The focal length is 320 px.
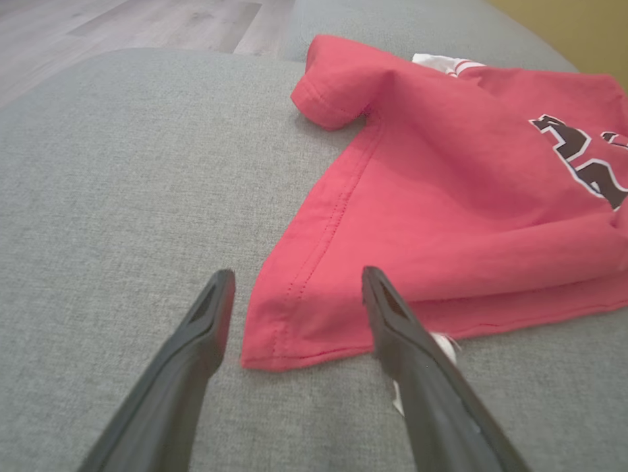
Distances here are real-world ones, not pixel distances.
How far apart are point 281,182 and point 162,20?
1.871 meters

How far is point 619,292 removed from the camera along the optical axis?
0.162 m

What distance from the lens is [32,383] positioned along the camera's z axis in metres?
0.110

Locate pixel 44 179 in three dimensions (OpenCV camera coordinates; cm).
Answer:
(-15.6, -3.3, 17.7)

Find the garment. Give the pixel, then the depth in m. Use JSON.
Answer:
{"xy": [468, 216], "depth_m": 0.187}

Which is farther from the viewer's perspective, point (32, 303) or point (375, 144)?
point (375, 144)

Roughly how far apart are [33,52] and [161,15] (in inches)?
27.58

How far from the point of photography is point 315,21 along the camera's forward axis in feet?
1.932

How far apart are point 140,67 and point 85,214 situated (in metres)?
0.214

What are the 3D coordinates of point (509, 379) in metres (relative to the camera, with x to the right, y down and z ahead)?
(0.081, 0.059, 0.132)

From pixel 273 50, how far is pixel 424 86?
4.898 ft

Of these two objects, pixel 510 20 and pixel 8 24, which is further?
pixel 8 24

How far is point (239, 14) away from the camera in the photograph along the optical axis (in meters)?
1.801

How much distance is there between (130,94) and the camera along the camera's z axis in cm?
25.6

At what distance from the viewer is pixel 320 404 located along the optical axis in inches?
4.66

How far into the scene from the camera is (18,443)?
9.8 centimetres

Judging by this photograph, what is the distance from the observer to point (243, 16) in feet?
5.885
